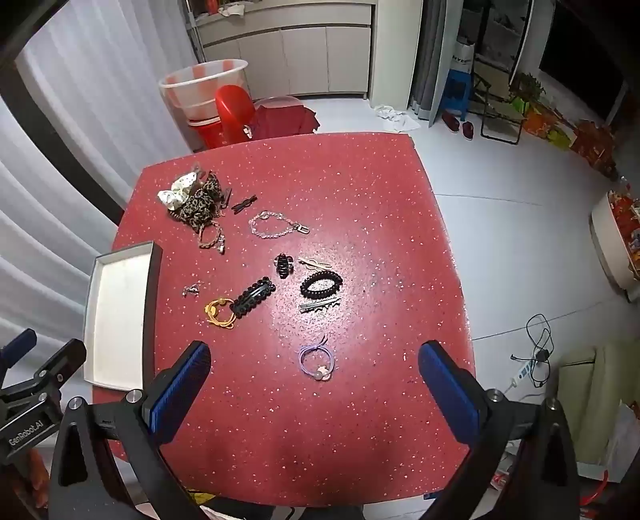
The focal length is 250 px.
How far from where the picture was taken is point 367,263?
1.332ft

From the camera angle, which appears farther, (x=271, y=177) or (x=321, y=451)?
(x=271, y=177)

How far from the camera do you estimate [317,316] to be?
378 mm

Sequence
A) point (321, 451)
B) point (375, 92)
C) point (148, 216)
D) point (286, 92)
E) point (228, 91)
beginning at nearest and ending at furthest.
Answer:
point (321, 451) → point (148, 216) → point (228, 91) → point (375, 92) → point (286, 92)

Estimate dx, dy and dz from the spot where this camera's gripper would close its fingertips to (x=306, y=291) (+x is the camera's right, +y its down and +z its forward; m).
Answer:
(-0.012, -0.008, 0.253)

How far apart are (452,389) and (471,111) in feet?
8.035

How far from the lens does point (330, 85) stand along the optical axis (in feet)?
4.647

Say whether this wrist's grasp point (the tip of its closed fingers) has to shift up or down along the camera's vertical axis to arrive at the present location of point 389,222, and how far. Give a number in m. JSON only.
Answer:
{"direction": "up", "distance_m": 0.130}

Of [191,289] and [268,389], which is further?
[191,289]

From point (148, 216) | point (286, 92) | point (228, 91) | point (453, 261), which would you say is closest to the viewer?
point (453, 261)

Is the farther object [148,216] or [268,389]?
[148,216]

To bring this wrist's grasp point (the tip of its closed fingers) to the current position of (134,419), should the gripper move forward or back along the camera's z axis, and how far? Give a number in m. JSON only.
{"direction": "back", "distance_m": 0.076}

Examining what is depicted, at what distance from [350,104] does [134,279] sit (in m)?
1.812

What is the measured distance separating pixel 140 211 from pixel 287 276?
442mm

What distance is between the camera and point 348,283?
0.395 metres

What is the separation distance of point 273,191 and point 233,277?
19.5cm

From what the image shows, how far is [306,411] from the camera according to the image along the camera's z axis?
0.324 metres

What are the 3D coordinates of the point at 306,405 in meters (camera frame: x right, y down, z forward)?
(-0.010, 0.194, 0.327)

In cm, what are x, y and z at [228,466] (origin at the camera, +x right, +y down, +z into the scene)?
(-13.6, 31.0, 28.8)

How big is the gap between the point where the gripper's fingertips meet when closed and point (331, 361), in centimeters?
24.0

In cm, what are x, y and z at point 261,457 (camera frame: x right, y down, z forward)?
(-7.9, 28.2, 29.6)

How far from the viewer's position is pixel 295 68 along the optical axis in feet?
4.160

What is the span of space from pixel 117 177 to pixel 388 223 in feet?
2.862

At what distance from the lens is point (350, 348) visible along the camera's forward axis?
35.6 centimetres

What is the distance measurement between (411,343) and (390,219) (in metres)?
0.227

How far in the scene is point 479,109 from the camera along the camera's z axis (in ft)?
4.865

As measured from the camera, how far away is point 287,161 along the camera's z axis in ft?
1.692
